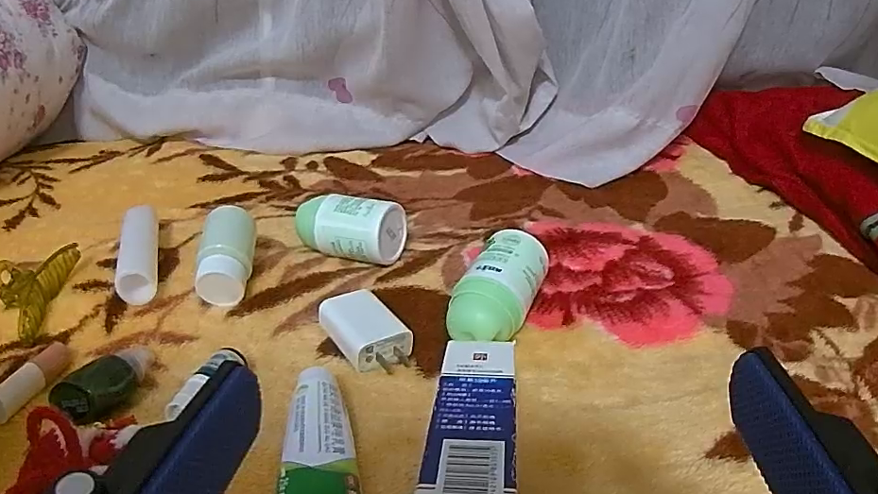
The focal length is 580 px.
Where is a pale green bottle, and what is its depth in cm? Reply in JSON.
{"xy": [498, 285], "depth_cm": 35.0}
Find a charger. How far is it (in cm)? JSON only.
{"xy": [366, 331], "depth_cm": 33.6}
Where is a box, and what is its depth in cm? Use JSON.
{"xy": [473, 477], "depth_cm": 16.3}
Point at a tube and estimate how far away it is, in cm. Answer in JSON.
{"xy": [321, 444], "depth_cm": 23.2}
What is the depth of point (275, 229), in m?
0.47
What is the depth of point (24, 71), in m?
0.51
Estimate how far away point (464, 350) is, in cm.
24.5
